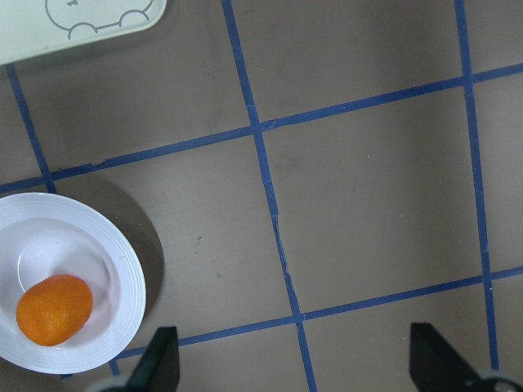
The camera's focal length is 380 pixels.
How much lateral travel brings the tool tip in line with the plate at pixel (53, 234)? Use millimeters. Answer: left 256
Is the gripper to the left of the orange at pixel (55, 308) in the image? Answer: No.
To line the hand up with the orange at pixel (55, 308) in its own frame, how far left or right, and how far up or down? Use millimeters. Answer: left 230, down 86
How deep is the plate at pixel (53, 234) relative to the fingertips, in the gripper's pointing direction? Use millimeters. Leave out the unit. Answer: 279
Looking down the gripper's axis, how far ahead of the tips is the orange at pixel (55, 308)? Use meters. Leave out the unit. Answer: 0.228
